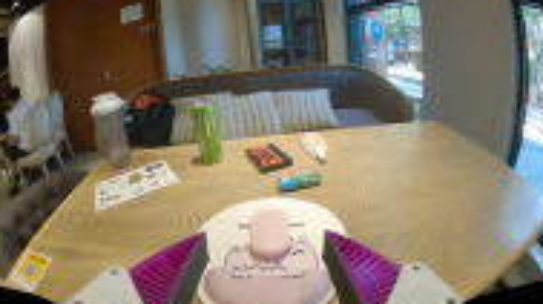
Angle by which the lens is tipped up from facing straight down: 65°
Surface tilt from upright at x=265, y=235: 85°
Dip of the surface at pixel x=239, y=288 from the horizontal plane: 8°
